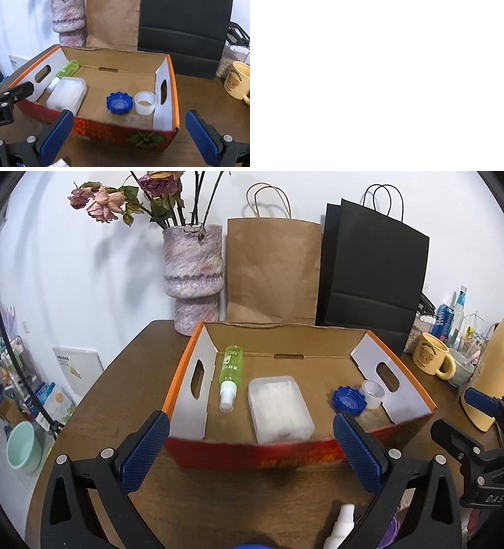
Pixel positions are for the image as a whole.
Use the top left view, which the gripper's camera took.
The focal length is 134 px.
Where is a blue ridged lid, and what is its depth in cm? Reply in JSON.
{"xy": [119, 103], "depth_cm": 25.7}
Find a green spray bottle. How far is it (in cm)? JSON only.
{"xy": [67, 69], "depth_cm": 33.2}
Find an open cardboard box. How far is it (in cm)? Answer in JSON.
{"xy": [171, 84], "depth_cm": 23.3}
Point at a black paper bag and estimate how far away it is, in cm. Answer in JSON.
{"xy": [184, 14], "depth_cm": 30.2}
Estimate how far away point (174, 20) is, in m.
0.317
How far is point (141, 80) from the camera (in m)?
0.350
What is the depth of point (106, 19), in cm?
40.9
